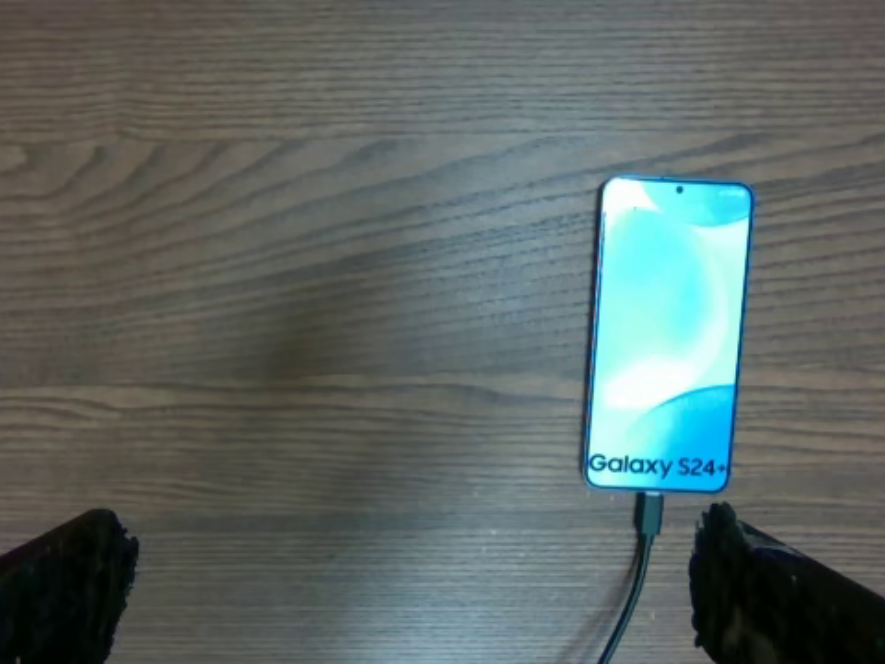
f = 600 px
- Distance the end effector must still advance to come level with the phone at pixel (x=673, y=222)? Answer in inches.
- Close to 8.6 inches.
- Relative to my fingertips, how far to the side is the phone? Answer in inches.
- 4.9 inches right.
